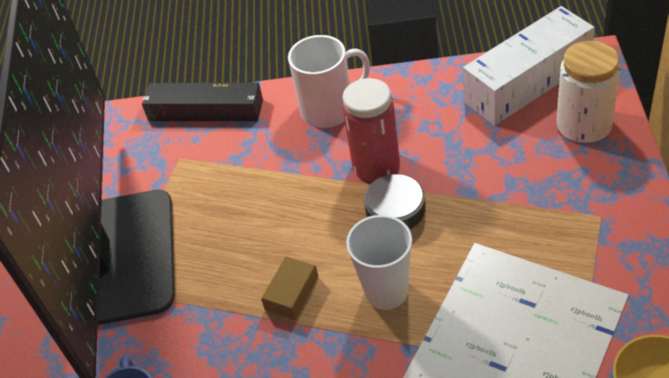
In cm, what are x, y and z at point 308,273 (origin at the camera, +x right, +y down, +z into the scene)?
(-3.4, 11.2, 124.1)

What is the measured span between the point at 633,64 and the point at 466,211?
127.5 cm

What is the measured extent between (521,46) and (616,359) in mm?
516

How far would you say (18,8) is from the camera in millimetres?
1091

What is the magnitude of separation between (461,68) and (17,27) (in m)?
0.708

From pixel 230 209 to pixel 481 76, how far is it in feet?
1.364

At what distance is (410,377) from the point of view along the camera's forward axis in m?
1.155

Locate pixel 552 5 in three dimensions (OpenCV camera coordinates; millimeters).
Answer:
(685, -576, 2946)

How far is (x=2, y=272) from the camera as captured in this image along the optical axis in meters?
1.345

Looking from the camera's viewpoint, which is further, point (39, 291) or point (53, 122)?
point (53, 122)

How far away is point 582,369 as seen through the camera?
44.61 inches

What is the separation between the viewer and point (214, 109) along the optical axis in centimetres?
147.0

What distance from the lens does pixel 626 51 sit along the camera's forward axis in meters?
2.357

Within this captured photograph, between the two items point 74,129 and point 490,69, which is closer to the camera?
point 74,129

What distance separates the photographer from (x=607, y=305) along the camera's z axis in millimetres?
1186

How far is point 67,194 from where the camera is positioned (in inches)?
45.02

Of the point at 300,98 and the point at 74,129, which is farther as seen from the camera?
the point at 300,98
